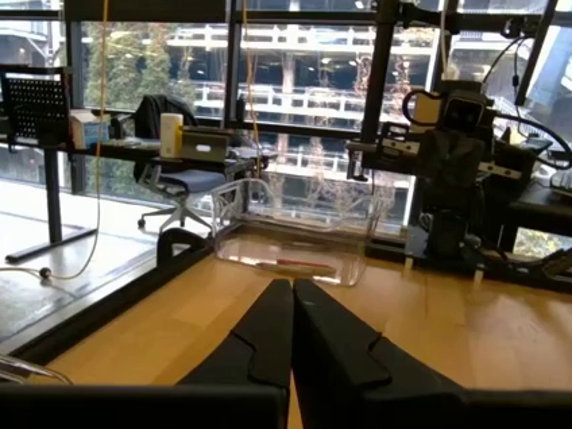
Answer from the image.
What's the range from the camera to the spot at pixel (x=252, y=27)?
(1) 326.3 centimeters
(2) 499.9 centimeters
1
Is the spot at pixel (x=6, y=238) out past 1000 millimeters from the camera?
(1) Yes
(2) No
1
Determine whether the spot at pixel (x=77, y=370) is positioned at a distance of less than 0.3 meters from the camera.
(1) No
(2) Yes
1
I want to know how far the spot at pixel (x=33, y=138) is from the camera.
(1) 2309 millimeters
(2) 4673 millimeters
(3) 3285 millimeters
1
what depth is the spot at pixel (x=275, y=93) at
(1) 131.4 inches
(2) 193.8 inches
1
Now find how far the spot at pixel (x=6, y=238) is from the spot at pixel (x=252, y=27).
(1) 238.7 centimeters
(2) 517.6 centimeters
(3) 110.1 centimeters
1
